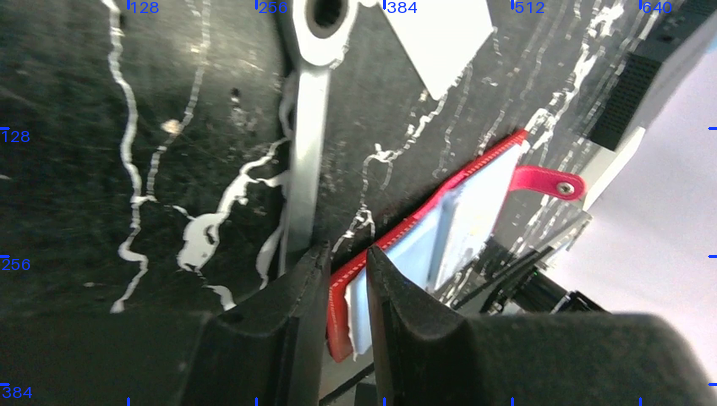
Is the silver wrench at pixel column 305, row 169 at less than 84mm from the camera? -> no
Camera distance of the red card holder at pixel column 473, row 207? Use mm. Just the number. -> 219
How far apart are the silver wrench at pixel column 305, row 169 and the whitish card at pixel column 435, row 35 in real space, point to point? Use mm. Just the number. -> 64
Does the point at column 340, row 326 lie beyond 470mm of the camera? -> no
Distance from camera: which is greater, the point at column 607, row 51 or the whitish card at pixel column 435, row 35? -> point at column 607, row 51
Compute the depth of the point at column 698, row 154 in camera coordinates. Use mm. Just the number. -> 584
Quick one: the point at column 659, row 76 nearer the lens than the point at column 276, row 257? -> no
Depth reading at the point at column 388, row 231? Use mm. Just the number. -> 184
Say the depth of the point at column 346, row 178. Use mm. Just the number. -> 137
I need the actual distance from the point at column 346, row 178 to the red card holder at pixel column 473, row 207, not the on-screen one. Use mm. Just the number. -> 111
